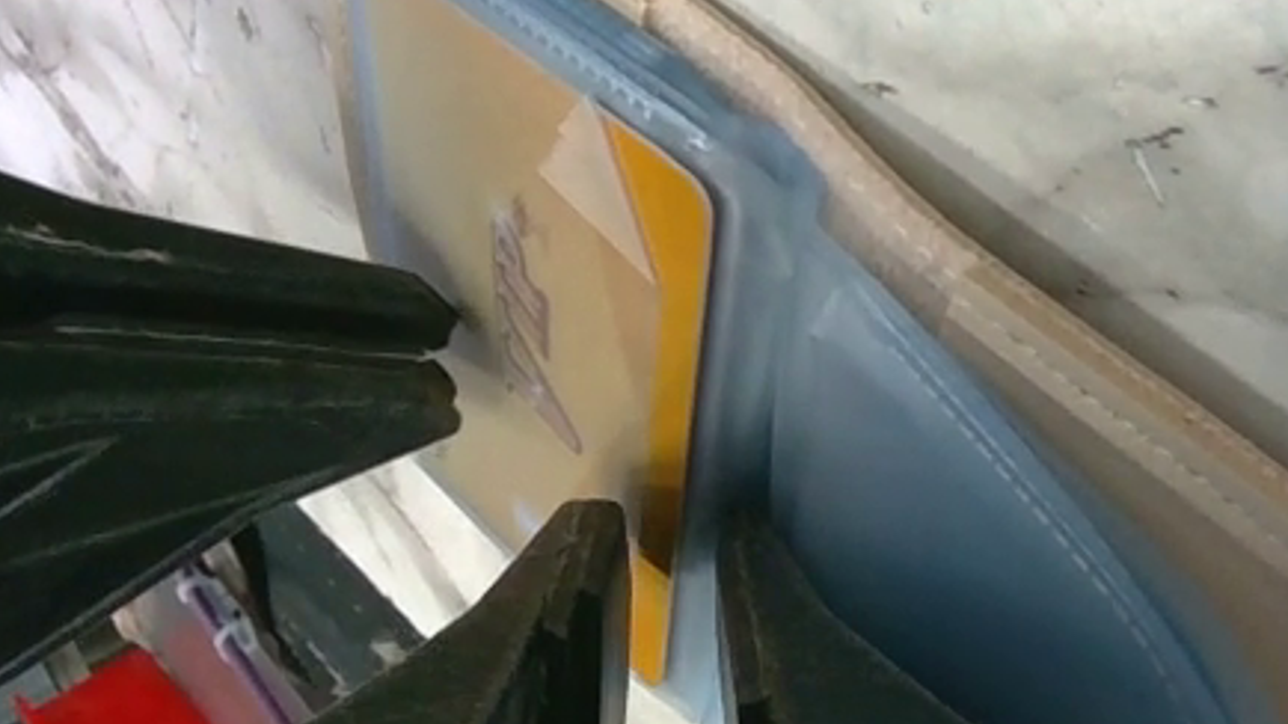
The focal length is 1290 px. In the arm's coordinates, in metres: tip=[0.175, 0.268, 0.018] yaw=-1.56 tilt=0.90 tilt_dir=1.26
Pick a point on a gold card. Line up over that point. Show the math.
Gold card: pixel (547, 218)
Spot straight below the gripper: (672, 529)
Gap right in the picture ≈ -0.018 m
Gap up in the picture ≈ 0.034 m
Picture right, in the arm's axes = (cos(yaw), sin(yaw)) = (cos(-1.56), sin(-1.56)) = (0.011, -1.000)
Picture up, in the arm's axes = (-sin(yaw), cos(yaw)) = (1.000, 0.011)
Move = gap right * picture right + gap up * picture up = -0.018 * (0.011, -1.000) + 0.034 * (1.000, 0.011) = (0.034, 0.018) m
Goal = tip + move = (0.175, 0.268) + (0.034, 0.018) = (0.209, 0.286) m
Length of the move = sqrt(0.034^2 + 0.018^2) = 0.038 m
Lined up already (within 0.02 m)? 0.038 >= 0.02, so no
